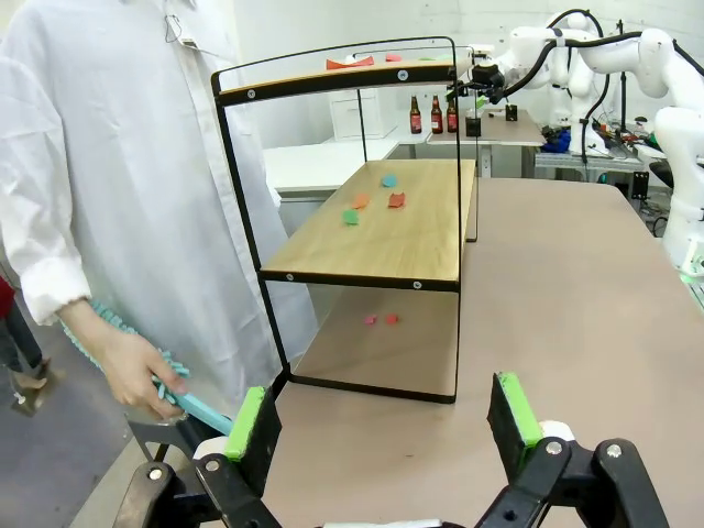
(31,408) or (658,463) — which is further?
(31,408)

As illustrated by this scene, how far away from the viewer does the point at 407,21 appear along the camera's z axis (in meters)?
2.77

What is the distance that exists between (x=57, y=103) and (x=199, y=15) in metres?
0.26

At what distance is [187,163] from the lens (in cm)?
50.6

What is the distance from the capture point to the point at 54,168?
1.226 ft

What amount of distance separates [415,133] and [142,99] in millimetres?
1903

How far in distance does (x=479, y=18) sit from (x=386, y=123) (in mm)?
1519

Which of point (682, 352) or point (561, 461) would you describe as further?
point (682, 352)

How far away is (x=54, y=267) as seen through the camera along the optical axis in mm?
385

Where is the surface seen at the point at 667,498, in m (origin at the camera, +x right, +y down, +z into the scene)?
(0.298, 0.219, 0.251)

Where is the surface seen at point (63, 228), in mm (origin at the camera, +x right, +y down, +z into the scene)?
(-365, -53, 400)

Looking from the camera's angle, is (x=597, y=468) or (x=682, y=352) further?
(x=682, y=352)

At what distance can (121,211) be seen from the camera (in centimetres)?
45.4

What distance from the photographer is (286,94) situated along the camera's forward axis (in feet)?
0.98

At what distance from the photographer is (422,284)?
351 millimetres

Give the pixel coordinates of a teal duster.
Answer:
[204,413]

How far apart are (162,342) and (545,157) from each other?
6.197ft

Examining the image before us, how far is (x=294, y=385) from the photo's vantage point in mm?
476
